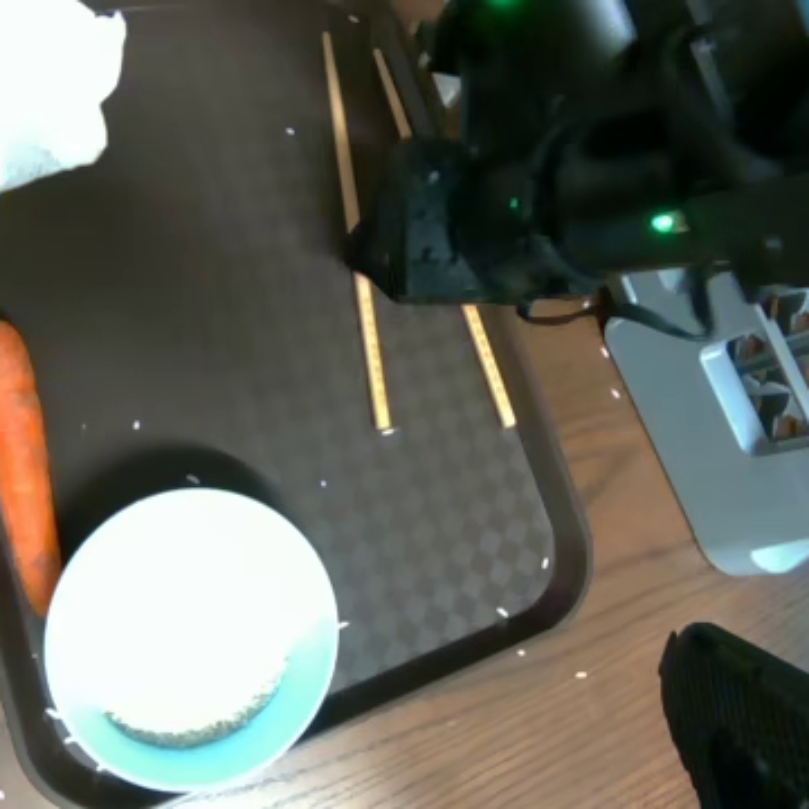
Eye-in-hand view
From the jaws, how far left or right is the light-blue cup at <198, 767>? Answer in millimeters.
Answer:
Left by 51mm.
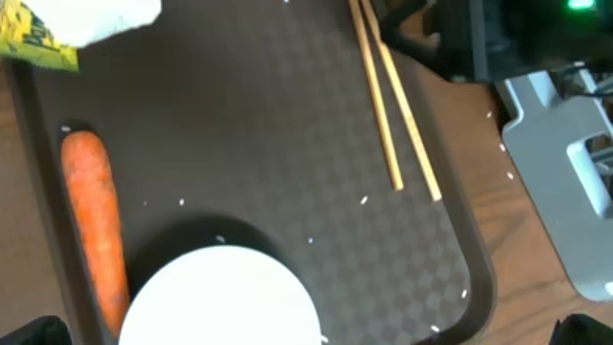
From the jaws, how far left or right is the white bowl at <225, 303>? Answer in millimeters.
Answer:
Left by 58mm.
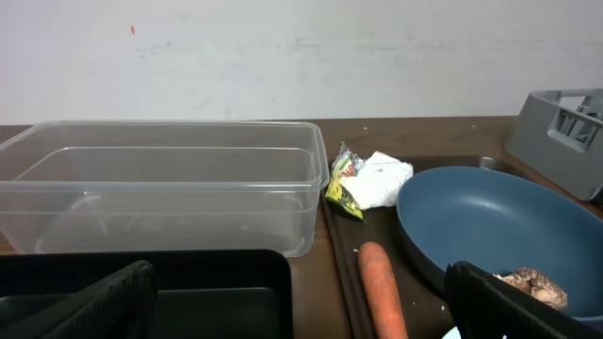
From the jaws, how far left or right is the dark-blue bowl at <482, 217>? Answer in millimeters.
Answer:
Right by 216mm.
